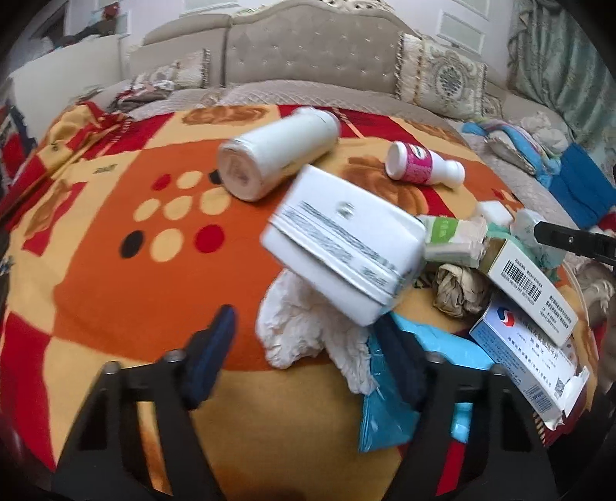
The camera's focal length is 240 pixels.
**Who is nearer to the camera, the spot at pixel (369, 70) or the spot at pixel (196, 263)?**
spot at pixel (196, 263)

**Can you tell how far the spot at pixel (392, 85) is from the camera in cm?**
119.2

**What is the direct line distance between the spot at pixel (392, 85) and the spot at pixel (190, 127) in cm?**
142.0

